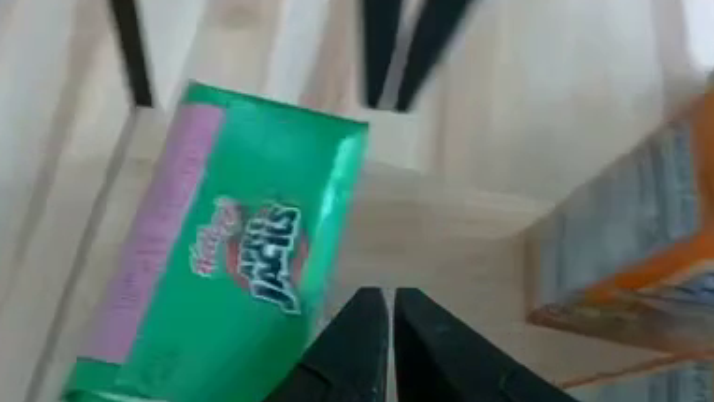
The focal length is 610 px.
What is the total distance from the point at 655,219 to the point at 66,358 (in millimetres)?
200

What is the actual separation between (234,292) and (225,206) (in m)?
0.017

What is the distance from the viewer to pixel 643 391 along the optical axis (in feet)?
0.553

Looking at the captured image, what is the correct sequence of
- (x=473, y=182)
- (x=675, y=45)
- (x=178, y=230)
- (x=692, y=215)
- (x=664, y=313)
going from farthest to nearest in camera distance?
(x=675, y=45), (x=473, y=182), (x=664, y=313), (x=692, y=215), (x=178, y=230)

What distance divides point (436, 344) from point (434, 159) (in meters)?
0.254

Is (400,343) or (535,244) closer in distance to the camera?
(400,343)

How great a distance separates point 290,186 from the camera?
0.119 m

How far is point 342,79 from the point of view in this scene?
0.339 metres

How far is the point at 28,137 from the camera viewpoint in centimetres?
28.8

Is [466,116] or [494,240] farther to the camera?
[466,116]

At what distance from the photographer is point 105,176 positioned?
0.943ft

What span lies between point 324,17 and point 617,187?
0.689ft

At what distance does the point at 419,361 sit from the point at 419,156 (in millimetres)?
250

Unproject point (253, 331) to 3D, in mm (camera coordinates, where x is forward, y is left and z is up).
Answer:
(105, 18, -23)

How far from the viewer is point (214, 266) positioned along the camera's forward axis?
110mm

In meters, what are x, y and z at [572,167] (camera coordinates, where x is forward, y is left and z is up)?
(0.346, -0.122, 0.019)

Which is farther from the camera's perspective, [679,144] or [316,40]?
[316,40]

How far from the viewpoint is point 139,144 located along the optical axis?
248mm

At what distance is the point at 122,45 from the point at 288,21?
0.475ft

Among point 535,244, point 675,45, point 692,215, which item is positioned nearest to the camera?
point 692,215

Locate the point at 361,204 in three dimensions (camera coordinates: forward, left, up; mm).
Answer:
(259, -2, -2)

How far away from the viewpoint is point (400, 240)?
0.257 metres

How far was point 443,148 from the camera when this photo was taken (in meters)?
0.333
